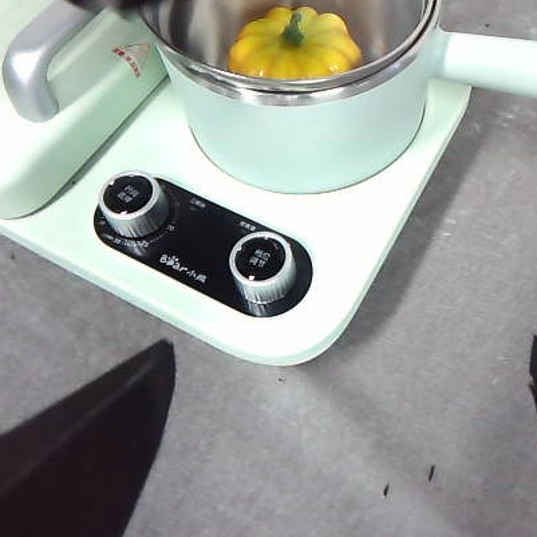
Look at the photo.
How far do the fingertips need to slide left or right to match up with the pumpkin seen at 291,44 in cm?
Left by 3.5 cm.
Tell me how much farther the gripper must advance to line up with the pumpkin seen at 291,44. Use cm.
25.6 cm.
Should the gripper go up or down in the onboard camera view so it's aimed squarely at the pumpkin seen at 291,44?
Up.
